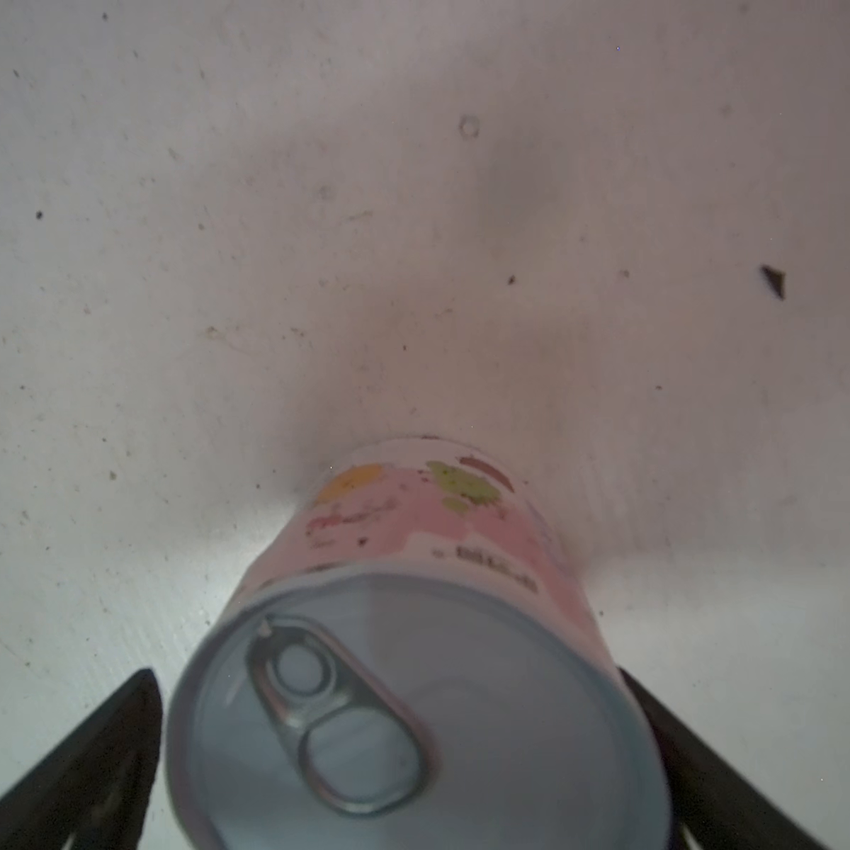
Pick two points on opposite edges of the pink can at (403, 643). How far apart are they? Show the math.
True size ≈ 5.7 cm
Opposite edges: (202, 643), (604, 643)
Size in pixels = 604 − 202 = 402 px
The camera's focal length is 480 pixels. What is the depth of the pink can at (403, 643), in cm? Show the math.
Distance = focal length × true size ÷ size in pixels = 480 × 5.7 ÷ 402 = 6.8 cm
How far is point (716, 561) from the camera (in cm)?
11.8
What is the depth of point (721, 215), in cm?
10.0
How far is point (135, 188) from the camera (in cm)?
11.6
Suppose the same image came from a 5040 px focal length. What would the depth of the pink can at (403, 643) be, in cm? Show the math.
Distance = focal length × true size ÷ size in pixels = 5040 × 5.7 ÷ 402 = 71.5 cm
